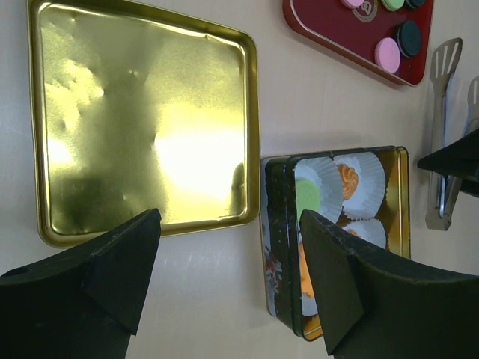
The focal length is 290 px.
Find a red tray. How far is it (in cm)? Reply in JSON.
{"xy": [352, 33], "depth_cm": 34.0}
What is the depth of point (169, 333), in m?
0.252
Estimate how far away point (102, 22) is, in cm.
21.4
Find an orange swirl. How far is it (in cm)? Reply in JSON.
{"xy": [349, 179], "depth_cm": 32.9}
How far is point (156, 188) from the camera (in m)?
0.239
